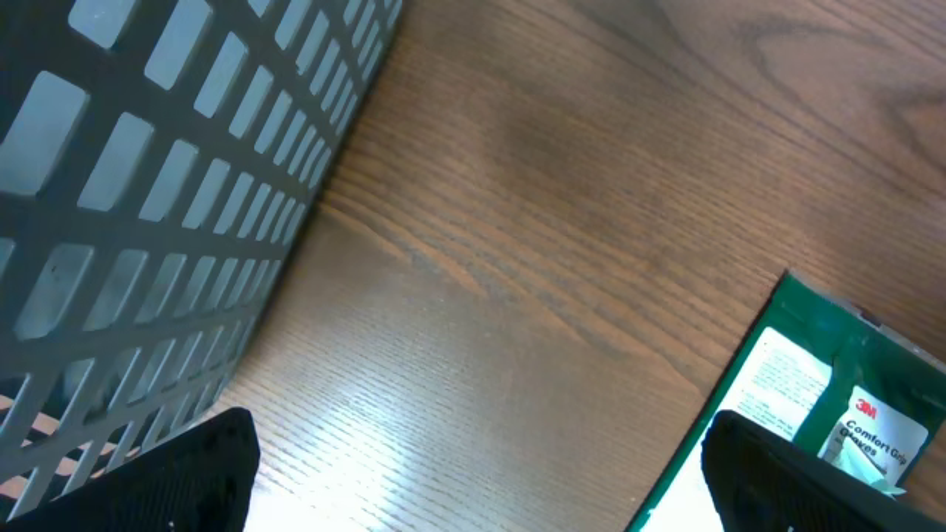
Measured along the approach axis, the fingertips are short of the green package near (825,379) by 18.6 centimetres.
The TCP must translate sideways to align with the green package near (825,379), by 23.7 centimetres right.
